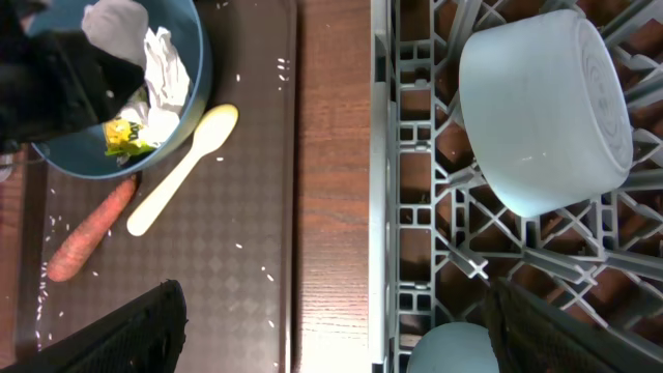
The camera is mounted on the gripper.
i need the depth for the large blue bowl at <73, 151>
Approx. 319 mm.
would 140 mm of forward travel leave the gripper short of the spoon at <214, 127>
Yes.
How much approach distance remains between the fingertips and the white bowl at <546, 115>?
Approx. 82 mm.
